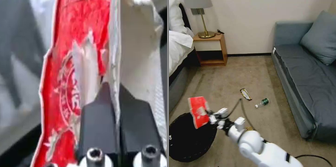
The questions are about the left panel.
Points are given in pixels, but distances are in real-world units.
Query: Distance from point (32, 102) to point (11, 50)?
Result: about 10.2 centimeters
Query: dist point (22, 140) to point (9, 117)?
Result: about 8.4 centimeters
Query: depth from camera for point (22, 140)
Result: about 62.3 centimeters
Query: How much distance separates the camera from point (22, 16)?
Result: about 55.9 centimeters
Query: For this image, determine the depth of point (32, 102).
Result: about 57.7 centimeters
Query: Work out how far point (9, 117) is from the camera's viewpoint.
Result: about 55.8 centimeters
